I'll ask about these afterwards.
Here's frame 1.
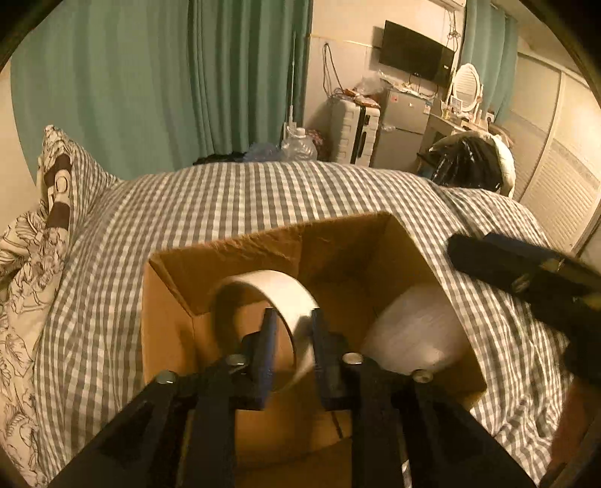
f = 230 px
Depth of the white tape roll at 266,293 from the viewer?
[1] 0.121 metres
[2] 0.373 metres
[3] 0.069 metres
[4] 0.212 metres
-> 1
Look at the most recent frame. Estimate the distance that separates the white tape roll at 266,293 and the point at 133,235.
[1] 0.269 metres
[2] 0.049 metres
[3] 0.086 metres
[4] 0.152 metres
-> 1
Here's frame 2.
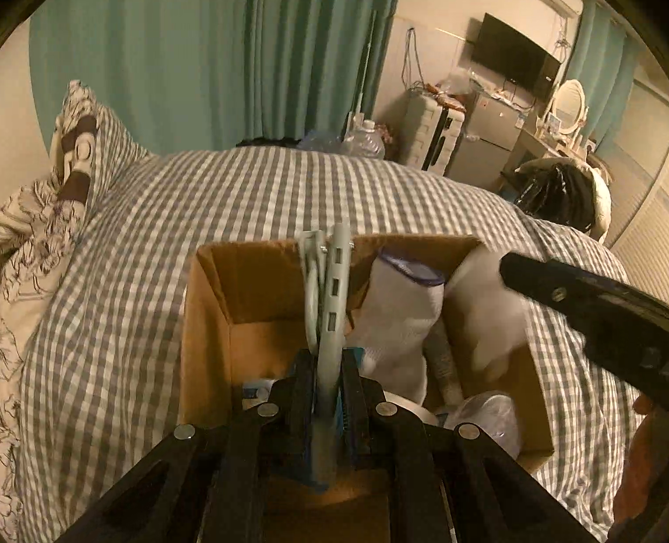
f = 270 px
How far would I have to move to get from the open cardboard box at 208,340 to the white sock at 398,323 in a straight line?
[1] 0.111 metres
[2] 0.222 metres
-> 1
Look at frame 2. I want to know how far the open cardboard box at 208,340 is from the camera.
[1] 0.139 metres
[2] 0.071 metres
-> 1
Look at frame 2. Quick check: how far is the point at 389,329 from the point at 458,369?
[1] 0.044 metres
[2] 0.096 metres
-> 2
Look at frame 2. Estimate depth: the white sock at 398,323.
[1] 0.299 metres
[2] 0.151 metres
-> 2
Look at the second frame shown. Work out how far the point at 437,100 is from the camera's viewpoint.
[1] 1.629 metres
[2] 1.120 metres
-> 2
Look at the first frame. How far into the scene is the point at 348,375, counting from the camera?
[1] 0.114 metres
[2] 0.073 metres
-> 2
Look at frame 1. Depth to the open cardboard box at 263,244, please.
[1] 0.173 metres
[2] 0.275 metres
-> 1
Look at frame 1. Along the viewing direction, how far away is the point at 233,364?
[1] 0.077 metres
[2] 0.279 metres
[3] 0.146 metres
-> 1
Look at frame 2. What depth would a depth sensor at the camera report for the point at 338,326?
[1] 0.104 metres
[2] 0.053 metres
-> 1
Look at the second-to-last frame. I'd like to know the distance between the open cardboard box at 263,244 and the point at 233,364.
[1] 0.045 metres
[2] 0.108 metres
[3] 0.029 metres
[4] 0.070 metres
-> 2
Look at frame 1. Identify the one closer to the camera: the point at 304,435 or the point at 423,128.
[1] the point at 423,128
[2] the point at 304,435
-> 2
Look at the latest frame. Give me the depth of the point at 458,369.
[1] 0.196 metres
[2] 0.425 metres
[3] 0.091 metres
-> 1
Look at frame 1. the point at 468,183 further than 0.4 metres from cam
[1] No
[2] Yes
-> 2
